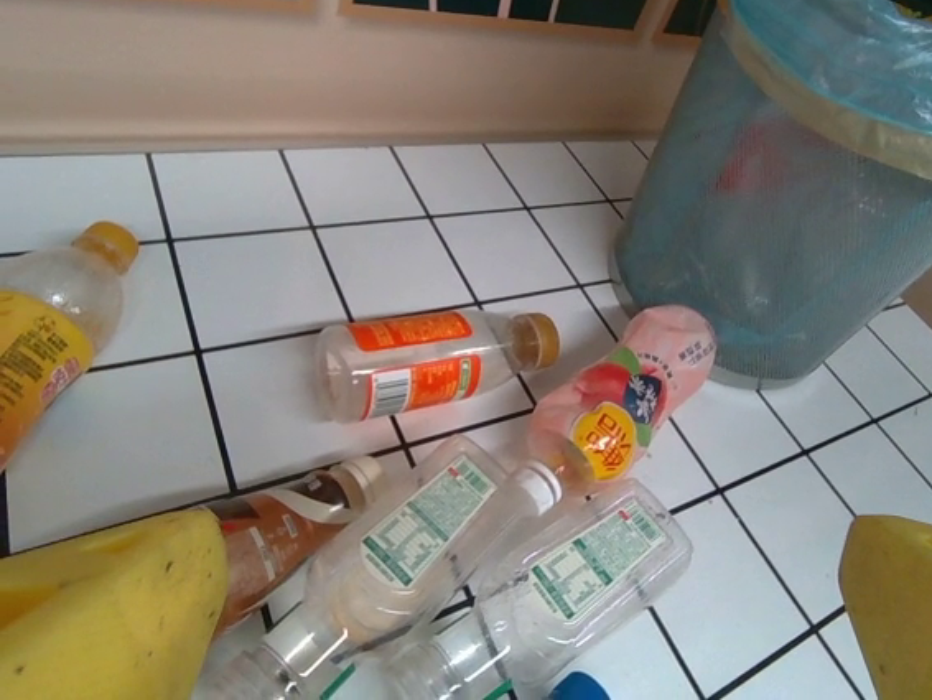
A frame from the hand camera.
If the right side of the image is trimmed away right up to the gripper, is the yellow bottle at (41, 345) removed?
no

After a left-right flip of the image, is the pink bottle at (636, 394) to the left or right of the orange-labelled bottle at (427, 368)?
left

If the gripper drifted off the pink bottle at (636, 394) and ended up over the orange-labelled bottle at (427, 368), which way did it drift, right or left?
left

If the yellow bottle at (41, 345) were moved to the opposite side of the gripper, would it then be to the left of the gripper from the camera's view?
no

